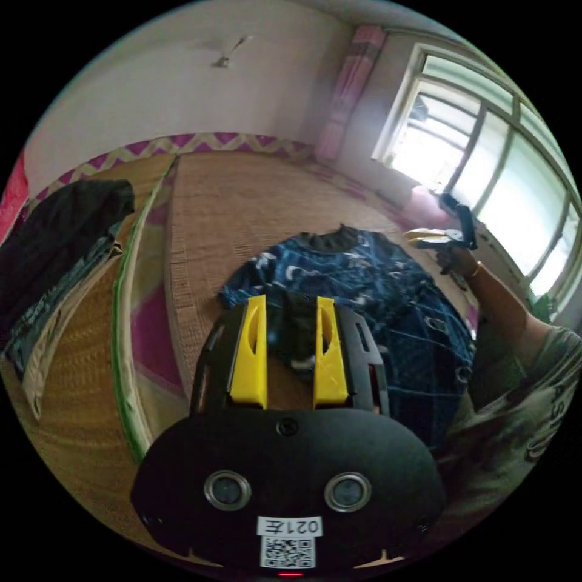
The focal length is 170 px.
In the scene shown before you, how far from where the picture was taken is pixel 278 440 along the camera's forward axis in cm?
4.3

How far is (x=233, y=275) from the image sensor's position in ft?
1.22

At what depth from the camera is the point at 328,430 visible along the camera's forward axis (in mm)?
45

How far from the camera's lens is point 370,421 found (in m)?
0.05

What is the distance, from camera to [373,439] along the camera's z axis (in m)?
0.04

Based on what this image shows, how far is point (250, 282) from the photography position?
351 millimetres

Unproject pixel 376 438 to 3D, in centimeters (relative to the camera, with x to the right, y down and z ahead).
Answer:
(2.7, 4.7, 4.1)

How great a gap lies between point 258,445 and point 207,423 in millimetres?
20

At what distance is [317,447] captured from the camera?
0.133 feet

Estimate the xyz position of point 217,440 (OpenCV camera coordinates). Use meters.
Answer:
(-0.025, 0.047, 0.040)

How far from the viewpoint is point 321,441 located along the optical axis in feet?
0.14

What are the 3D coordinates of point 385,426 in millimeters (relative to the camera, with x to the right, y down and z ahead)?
(32, 46, 45)

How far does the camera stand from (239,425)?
0.151 feet
